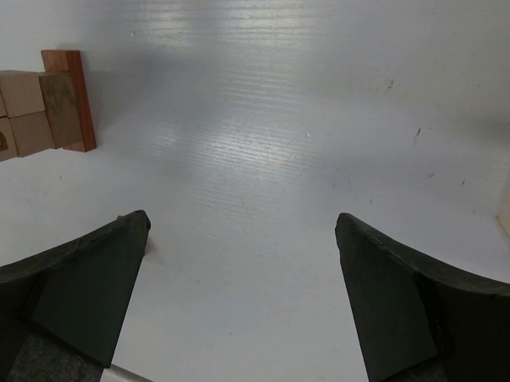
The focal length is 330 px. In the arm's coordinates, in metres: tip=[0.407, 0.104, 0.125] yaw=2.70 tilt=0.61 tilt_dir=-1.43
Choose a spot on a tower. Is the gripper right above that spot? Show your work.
Tower: at (34, 113)
Going straight down, the gripper lands at: (301, 151)
Gap right in the image ≈ -0.198 m
Gap up in the image ≈ 0.027 m
Image right, in the arm's axes = (cos(yaw), sin(yaw)) = (cos(2.70), sin(2.70)) = (-0.904, 0.427)
Image up, in the arm's axes = (-sin(yaw), cos(yaw)) = (-0.427, -0.904)
Move = gap right × image right + gap up × image up = -0.198 × (-0.904, 0.427) + 0.027 × (-0.427, -0.904) = (0.167, -0.109) m
New position = tip + move = (0.407, 0.104) + (0.167, -0.109) = (0.574, -0.005) m
Distance to move = √(0.167² + (-0.109)²) = 0.199 m
Lined up (within 0.02 m)? 0.199 ≥ 0.02, so no
